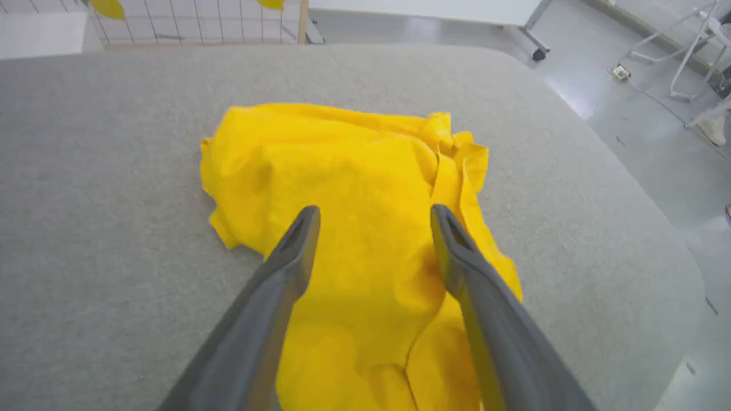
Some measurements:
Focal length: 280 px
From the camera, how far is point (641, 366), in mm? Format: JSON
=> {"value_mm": 226}
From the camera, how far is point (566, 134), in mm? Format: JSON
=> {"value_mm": 380}
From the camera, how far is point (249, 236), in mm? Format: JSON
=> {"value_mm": 163}
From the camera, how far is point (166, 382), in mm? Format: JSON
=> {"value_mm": 130}
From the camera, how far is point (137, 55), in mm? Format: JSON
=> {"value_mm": 229}
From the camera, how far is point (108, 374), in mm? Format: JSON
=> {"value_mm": 124}
